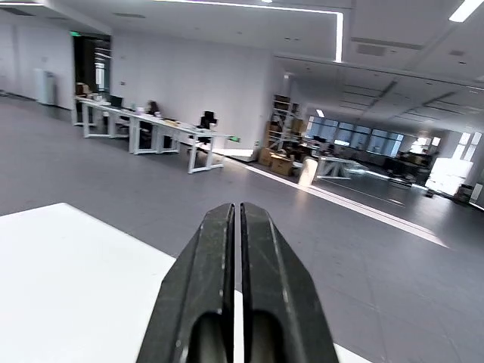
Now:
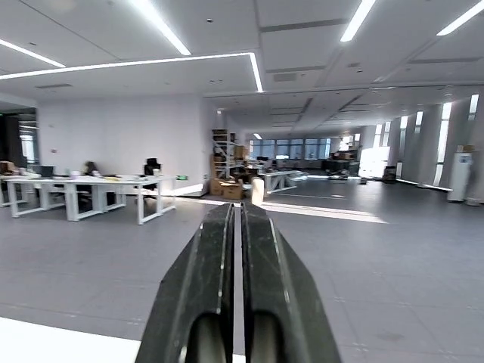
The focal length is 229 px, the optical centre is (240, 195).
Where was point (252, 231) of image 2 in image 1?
on the gripper
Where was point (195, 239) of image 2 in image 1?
on the gripper
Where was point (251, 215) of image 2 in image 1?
on the gripper
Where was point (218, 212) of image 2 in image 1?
on the gripper
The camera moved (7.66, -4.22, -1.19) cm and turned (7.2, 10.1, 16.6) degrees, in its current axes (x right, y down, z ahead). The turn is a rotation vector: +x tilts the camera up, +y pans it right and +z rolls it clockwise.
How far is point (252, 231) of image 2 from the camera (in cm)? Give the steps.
Same point in image 1: it moves with the camera, so can't triangulate
Depth ≈ 7.0 cm
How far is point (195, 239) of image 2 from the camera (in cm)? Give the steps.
Same point in image 1: it moves with the camera, so can't triangulate
Depth ≈ 7.0 cm
